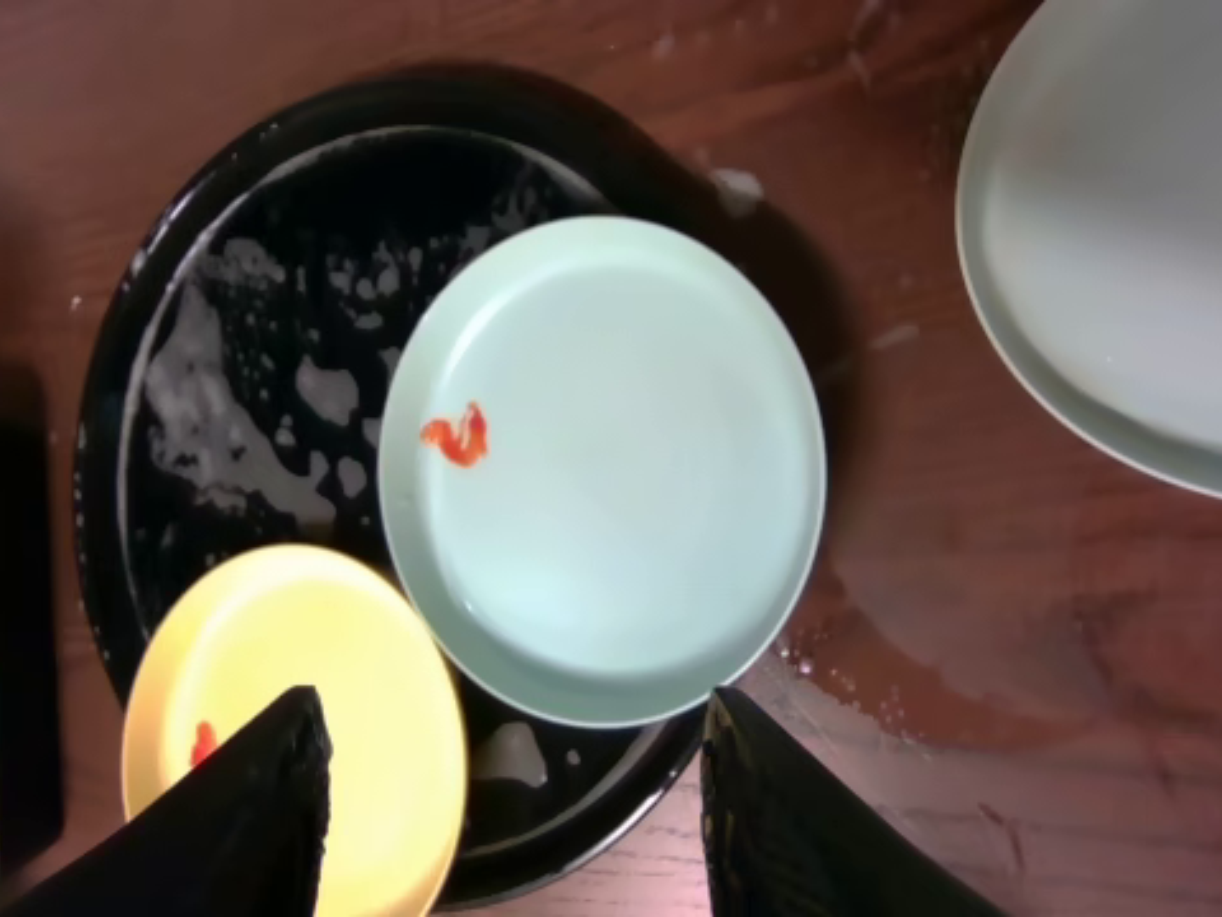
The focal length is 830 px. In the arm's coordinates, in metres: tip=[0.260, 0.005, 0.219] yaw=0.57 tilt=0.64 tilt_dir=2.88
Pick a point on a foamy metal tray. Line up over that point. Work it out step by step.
Foamy metal tray: at (299, 255)
Spot straight below the gripper: (777, 575)
Gap right in the picture ≈ -0.226 m
Gap up in the picture ≈ 0.138 m
Picture right, in the arm's axes = (cos(yaw), sin(yaw)) = (cos(0.57), sin(0.57)) = (0.842, 0.540)
Picture up, in the arm's axes = (-sin(yaw), cos(yaw)) = (-0.540, 0.842)
Move = gap right × picture right + gap up × picture up = -0.226 × (0.842, 0.540) + 0.138 × (-0.540, 0.842) = (-0.265, -0.006) m
Goal = tip + move = (0.260, 0.005) + (-0.265, -0.006) = (-0.005, -0.001) m
Distance to move = √((-0.265)² + (-0.006)²) = 0.265 m
Lined up already (within 0.02 m)? 0.265 ≥ 0.02, so no
